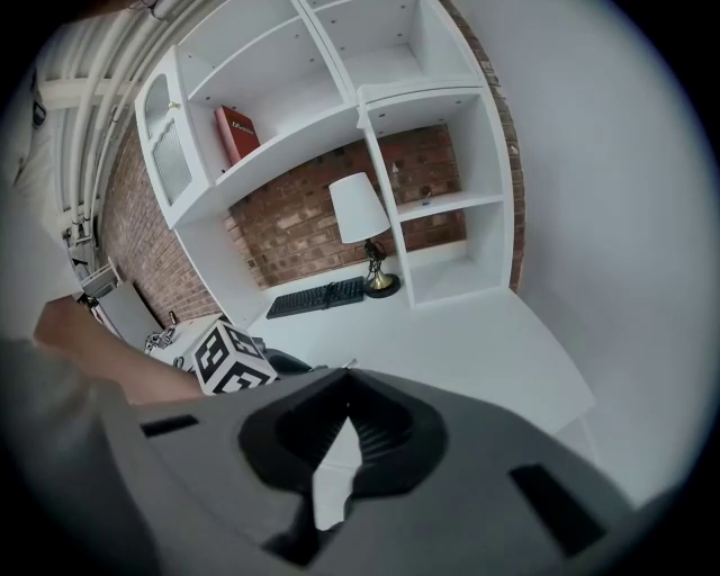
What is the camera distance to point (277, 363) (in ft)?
0.91

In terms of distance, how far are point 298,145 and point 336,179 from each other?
0.800ft

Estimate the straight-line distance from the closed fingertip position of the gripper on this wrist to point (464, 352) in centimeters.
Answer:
31.8

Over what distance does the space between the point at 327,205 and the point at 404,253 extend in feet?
1.35

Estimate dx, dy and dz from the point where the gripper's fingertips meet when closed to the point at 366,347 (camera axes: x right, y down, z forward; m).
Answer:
(0.040, 0.097, 0.308)

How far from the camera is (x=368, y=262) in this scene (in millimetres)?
668

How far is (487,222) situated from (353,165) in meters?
0.48

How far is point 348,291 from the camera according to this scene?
2.031ft

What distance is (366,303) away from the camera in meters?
0.57

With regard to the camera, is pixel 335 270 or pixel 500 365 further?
pixel 335 270

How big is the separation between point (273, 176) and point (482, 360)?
798 millimetres

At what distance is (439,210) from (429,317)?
262 millimetres

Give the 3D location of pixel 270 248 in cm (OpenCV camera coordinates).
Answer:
(-39.8, -19.2, 76.3)

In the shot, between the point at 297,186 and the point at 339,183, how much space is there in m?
0.30

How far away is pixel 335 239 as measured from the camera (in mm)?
702

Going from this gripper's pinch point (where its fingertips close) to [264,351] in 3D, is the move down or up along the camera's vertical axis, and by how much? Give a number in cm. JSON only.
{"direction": "down", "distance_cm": 5.6}

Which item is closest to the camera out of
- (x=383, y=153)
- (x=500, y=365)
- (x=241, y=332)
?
(x=241, y=332)

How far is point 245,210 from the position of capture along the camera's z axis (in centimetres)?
67.5

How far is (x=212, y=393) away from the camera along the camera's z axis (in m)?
0.14

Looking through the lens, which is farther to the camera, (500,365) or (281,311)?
(281,311)

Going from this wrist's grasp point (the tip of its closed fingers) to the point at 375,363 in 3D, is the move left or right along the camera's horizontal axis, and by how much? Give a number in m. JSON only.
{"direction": "right", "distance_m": 0.056}

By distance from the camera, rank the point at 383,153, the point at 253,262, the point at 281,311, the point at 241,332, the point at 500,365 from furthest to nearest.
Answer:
the point at 253,262 → the point at 281,311 → the point at 383,153 → the point at 500,365 → the point at 241,332

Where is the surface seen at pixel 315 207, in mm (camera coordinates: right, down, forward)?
(-152, -324, 642)

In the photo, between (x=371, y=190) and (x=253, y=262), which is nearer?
(x=371, y=190)

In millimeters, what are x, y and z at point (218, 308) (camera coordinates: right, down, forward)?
(-994, 156, 1065)

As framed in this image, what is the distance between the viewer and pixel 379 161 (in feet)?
0.97

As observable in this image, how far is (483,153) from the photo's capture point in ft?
0.95
